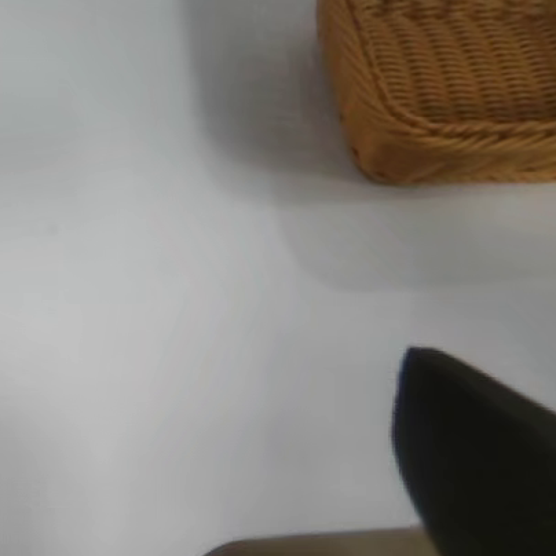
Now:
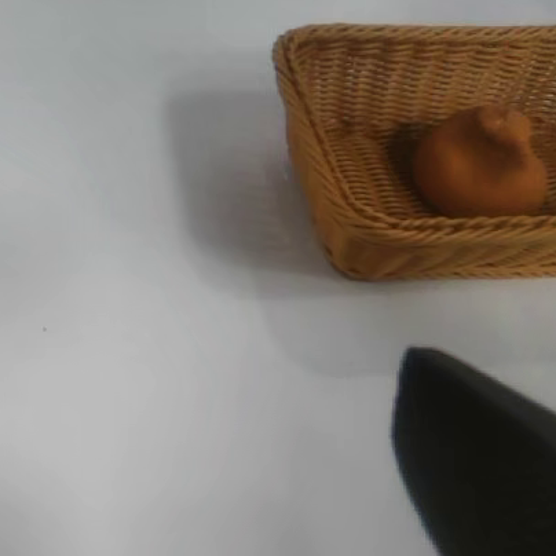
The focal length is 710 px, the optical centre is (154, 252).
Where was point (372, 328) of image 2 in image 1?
[396, 237]
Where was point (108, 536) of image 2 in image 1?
[112, 454]
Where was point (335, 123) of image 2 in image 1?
out of view
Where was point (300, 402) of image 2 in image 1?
[316, 317]
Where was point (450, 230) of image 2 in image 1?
[497, 137]
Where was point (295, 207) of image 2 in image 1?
[320, 98]
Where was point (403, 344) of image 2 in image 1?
[429, 255]
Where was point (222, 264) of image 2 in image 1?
[238, 164]
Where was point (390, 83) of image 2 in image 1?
out of view
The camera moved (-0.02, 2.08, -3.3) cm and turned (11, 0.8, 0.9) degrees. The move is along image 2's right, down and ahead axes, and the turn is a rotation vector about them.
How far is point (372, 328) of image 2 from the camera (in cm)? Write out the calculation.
Same point in image 1: (396, 237)
Lens distortion: small
Without the rotation = (396, 237) rotated by (-11, -0.8, -0.9) degrees = (389, 370)
Disparity in y = 370 − 328 = 42 px
Pixels from centre = 370 − 252 = 118 px
Depth = (focal length × move down − pixels from centre × move ahead) ÷ disparity = (710 × 2.08 − 118 × (-3.3)) ÷ 42 = (1476.8 − (-389.4)) ÷ 42 = 1866.2 ÷ 42 = 44.4 cm
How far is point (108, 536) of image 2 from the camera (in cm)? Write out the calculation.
Same point in image 1: (112, 454)
Lens distortion: small
Without the rotation = (112, 454) rotated by (-11, -0.8, -0.9) degrees = (103, 613)
Disparity in y = 613 − 536 = 77 px
Pixels from centre = 613 − 252 = 361 px
Depth = (focal length × move down − pixels from centre × move ahead) ÷ disparity = (710 × 2.08 − 361 × (-3.3)) ÷ 77 = (1476.8 − (-1191.3)) ÷ 77 = 2668.1 ÷ 77 = 34.7 cm
